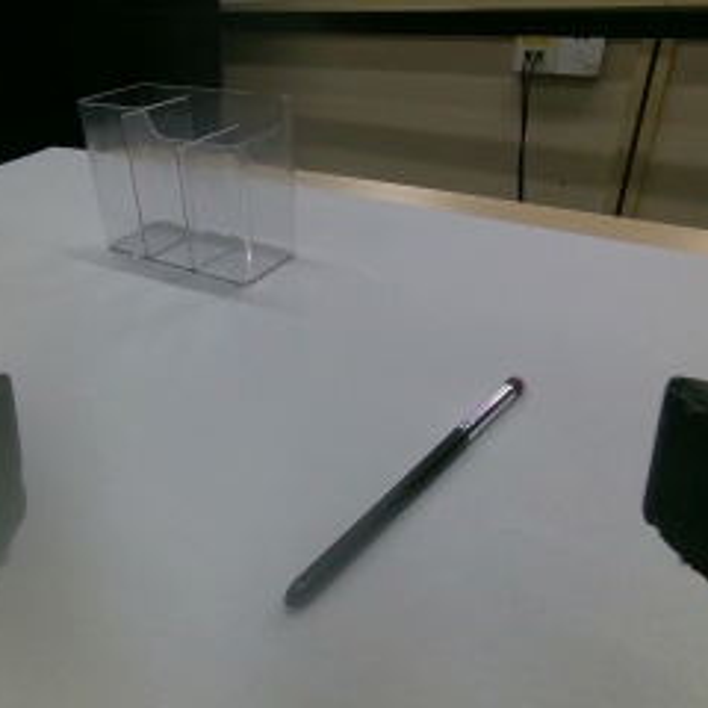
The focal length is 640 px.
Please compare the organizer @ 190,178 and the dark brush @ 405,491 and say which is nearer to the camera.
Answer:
The dark brush
